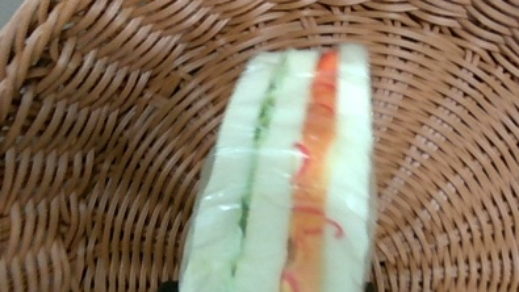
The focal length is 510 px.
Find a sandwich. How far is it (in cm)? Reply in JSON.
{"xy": [285, 254], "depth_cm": 13.6}
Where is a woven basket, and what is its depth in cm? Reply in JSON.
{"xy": [502, 162], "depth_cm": 22.1}
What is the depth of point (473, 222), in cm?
22.2
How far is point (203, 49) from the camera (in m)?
0.21
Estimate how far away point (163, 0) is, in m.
0.19
